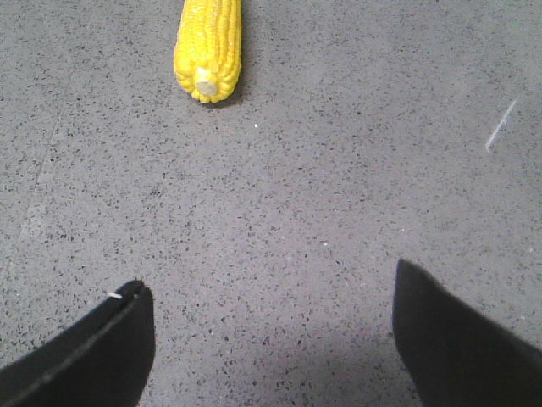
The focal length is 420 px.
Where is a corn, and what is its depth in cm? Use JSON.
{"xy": [207, 48], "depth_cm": 30.7}
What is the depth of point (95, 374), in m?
0.082
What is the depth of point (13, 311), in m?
0.248
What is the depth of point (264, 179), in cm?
30.0
